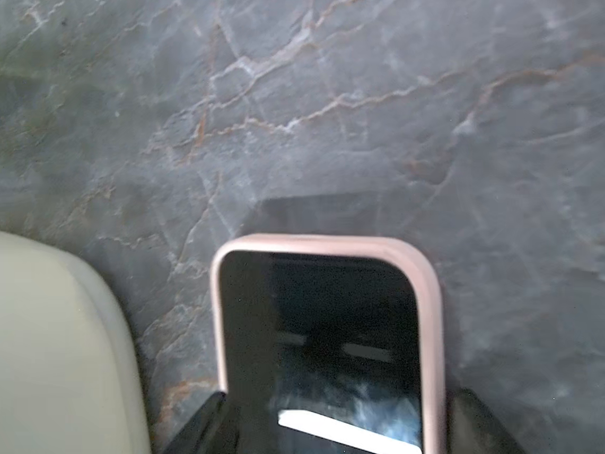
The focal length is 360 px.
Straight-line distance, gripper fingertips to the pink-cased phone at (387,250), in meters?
about 0.042 meters
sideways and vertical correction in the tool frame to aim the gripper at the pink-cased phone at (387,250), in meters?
right by 0.011 meters; up by 0.037 meters
